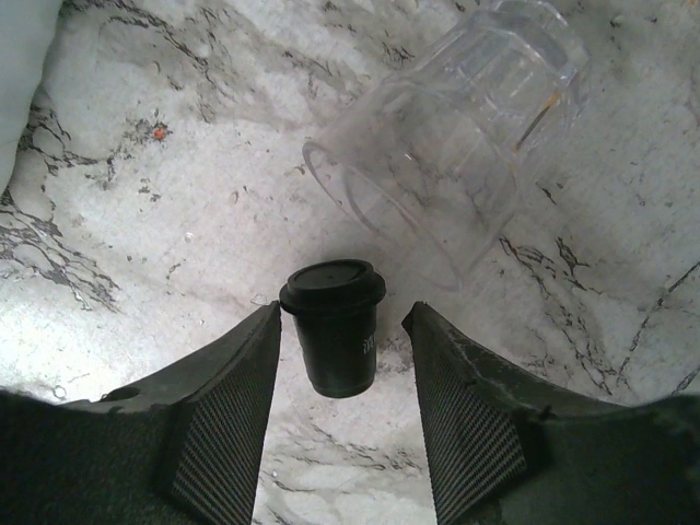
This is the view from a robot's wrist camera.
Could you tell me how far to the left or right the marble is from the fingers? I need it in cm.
I'd say 6.5 centimetres to the left.

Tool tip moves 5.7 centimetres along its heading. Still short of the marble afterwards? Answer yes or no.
no

